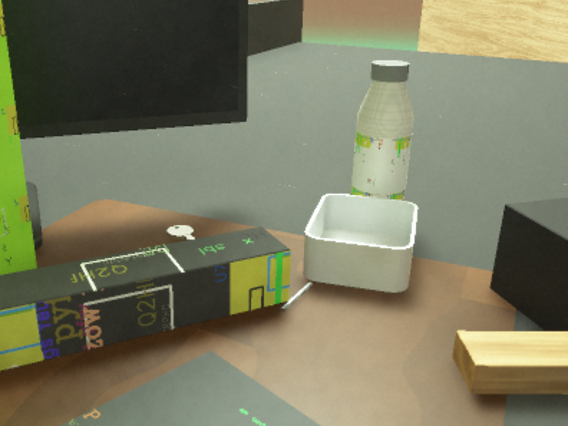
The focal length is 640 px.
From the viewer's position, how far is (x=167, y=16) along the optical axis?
1.769 ft

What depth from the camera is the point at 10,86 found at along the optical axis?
1.230ft

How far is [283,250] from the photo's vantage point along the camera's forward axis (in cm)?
42.5

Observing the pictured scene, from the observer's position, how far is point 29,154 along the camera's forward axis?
740 millimetres

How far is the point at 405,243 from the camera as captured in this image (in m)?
0.53

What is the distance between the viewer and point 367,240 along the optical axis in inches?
21.06

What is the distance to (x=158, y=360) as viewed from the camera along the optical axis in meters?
0.37

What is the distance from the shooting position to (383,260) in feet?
1.48

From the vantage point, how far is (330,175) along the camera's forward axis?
699 mm
